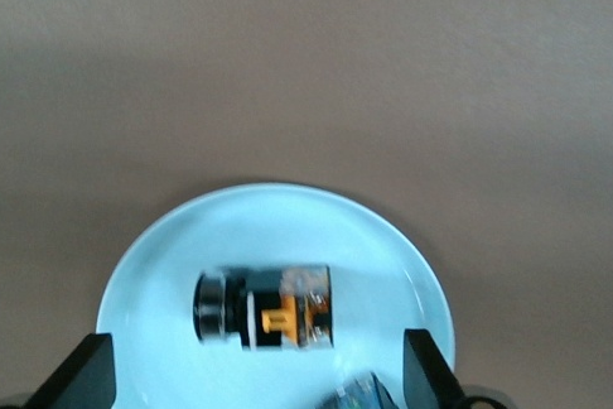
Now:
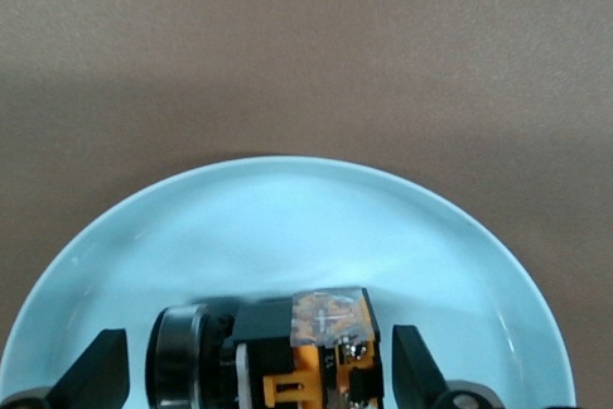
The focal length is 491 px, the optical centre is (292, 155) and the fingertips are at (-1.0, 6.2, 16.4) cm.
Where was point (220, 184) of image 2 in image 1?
[239, 199]
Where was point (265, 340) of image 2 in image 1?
[264, 293]
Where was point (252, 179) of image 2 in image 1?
[259, 197]
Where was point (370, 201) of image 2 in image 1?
[333, 212]
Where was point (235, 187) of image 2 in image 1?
[248, 200]
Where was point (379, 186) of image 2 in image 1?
[338, 203]
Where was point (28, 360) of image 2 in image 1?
[118, 298]
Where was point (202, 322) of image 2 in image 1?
[227, 282]
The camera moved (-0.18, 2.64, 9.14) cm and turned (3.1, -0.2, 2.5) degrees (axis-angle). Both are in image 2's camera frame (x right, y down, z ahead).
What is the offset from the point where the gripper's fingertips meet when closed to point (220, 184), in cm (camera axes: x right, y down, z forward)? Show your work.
Match in image 1: (239, 199)
Lens distortion: small
Without the rotation = (239, 199) rotated by (-3.1, 0.2, -2.5) degrees = (243, 228)
Disparity in y = 228 - 184 = 44 px
Pixels from centre = 228 - 155 = 73 px
Depth = (focal length × move down - pixels from centre × move ahead) / disparity = (491 × 2.64 - 73 × 9.14) / 44 = (1296.24 - 667.22) / 44 = 629.02 / 44 = 14.3 cm
Right of the camera = (x - centre x) × depth / focal length = (220 - 292) × 14.3 / 491 = -2.1 cm
Down from the camera = (y - centre y) × depth / focal length = (184 - 155) × 14.3 / 491 = 0.8 cm
Offset = (right, down, depth) - fingertips = (-2.1, 0.8, 14.3) - (-1.0, 6.2, 16.4) = (-1.1, -5.4, -2.1) cm
Is that point where the fingertips would close? no
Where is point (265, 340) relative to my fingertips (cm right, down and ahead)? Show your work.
Match in image 1: (264, 293)
Lens distortion: small
Without the rotation = (264, 293) rotated by (-3.1, 0.2, -2.5) degrees = (272, 323)
Disparity in y = 323 - 340 = -17 px
Pixels from centre = 323 - 155 = 168 px
Depth = (focal length × move down - pixels from centre × move ahead) / disparity = (491 × 2.64 - 168 × 9.14) / (-17) = (1296.24 - 1535.52) / (-17) = -239.28 / (-17) = 14.1 cm
Right of the camera = (x - centre x) × depth / focal length = (265 - 292) × 14.1 / 491 = -0.8 cm
Down from the camera = (y - centre y) × depth / focal length = (340 - 155) × 14.1 / 491 = 5.3 cm
Offset = (right, down, depth) - fingertips = (-0.8, 5.3, 14.1) - (-1.0, 6.2, 16.4) = (0.2, -0.9, -2.3) cm
Is that point where the fingertips would close? maybe
